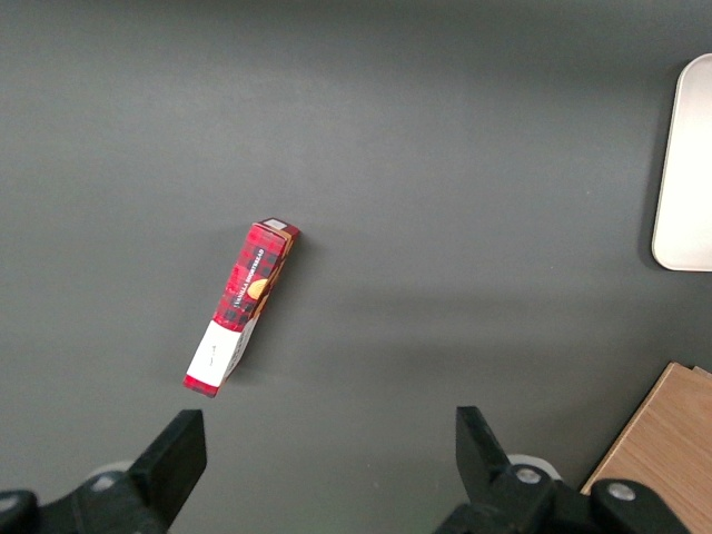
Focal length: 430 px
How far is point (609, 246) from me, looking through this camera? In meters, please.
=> It's 0.562 meters away.
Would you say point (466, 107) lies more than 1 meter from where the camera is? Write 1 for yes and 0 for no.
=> 0
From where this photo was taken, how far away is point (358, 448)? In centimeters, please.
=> Point (358, 448) sits about 61.3 centimeters away.
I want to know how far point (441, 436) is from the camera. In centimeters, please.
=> I'd say 61.8 centimeters.
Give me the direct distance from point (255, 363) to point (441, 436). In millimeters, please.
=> About 284 millimeters, straight-line.
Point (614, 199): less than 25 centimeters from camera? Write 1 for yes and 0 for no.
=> 0
